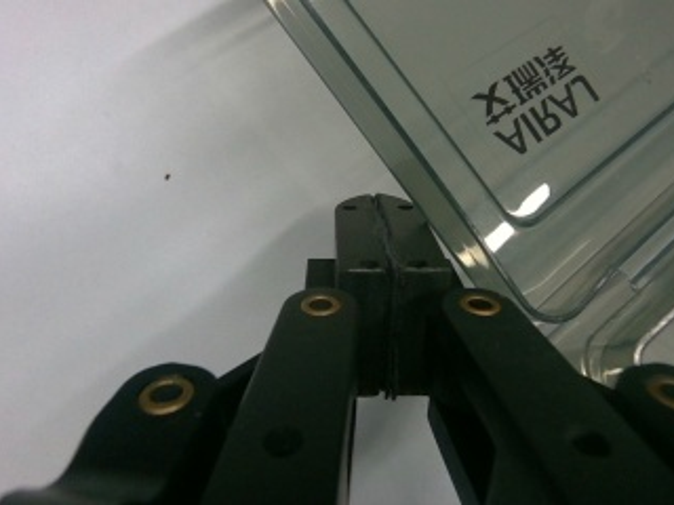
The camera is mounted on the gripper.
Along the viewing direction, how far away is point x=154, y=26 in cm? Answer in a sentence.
In camera coordinates, point x=154, y=26 has a depth of 12.8 cm.
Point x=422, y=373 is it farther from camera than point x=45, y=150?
no
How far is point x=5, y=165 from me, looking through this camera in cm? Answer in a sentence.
The distance between the camera and point x=5, y=165 comes out to 11.2 cm.
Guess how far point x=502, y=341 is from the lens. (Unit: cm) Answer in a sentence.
The photo places point x=502, y=341 at a depth of 6.9 cm.
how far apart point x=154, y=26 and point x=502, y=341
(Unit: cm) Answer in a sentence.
A string stretched from point x=154, y=26 to point x=502, y=341 would measure 12.3 cm.
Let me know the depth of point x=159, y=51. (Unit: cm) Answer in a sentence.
The distance from the camera to point x=159, y=51 is 12.6 cm.
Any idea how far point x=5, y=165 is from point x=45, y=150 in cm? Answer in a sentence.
Going straight from point x=5, y=165 to point x=45, y=150 covers 1.0 cm.
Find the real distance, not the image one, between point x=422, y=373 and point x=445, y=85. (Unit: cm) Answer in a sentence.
Going straight from point x=422, y=373 to point x=445, y=85 covers 8.3 cm.
